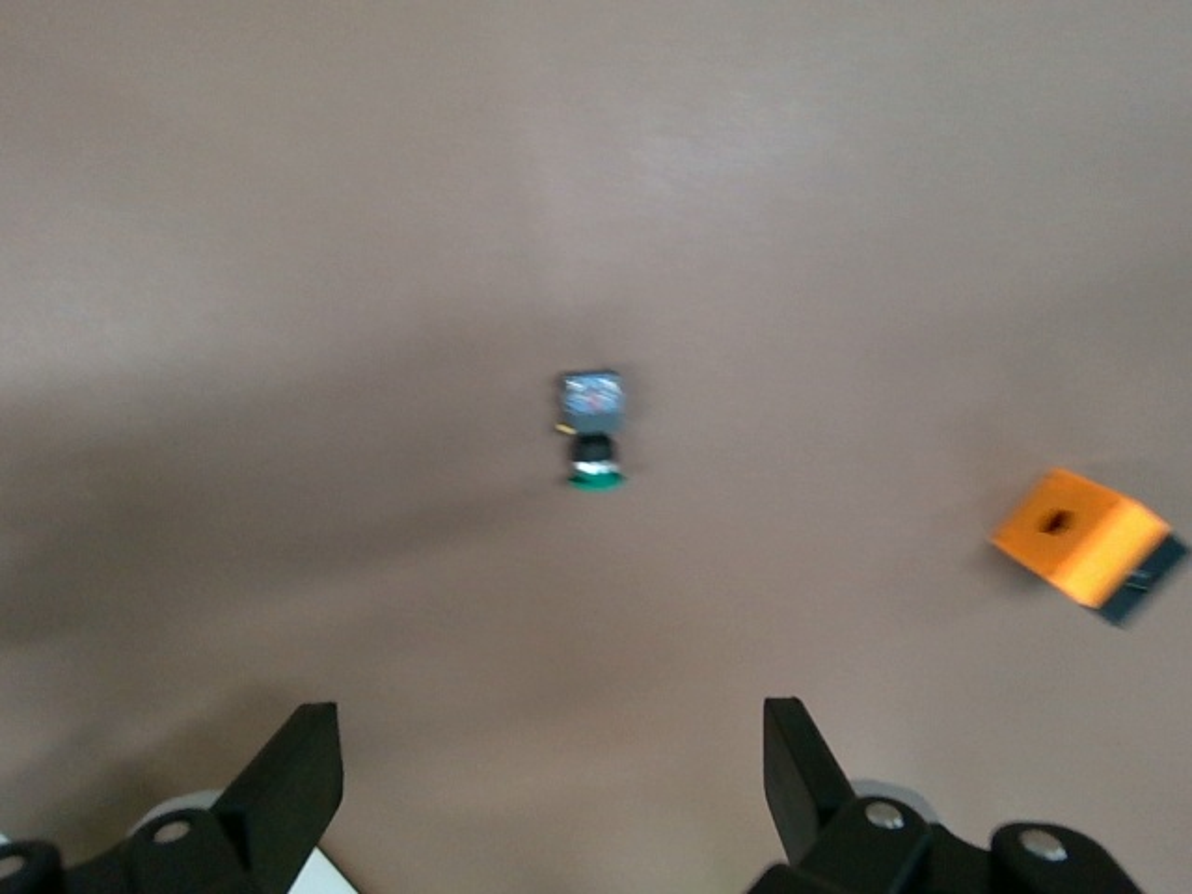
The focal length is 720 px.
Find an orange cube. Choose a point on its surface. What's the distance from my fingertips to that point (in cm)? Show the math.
Where the fingertips would meet: pixel (552, 712), depth ≈ 16.4 cm
Orange cube: pixel (1084, 541), depth ≈ 47.0 cm
Ahead = object depth - fingertip depth = 47.0 - 16.4 = 30.6 cm
Right of the fingertips ≈ 33.0 cm
Down from the fingertips ≈ 0.0 cm
Distance = sqrt(ahead^2 + right^2 + down^2) = sqrt(30.6^2 + 33.0^2 + 0.0^2) = 45.0 cm
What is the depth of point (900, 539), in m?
0.538
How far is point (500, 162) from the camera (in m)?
0.453
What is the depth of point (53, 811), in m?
0.556
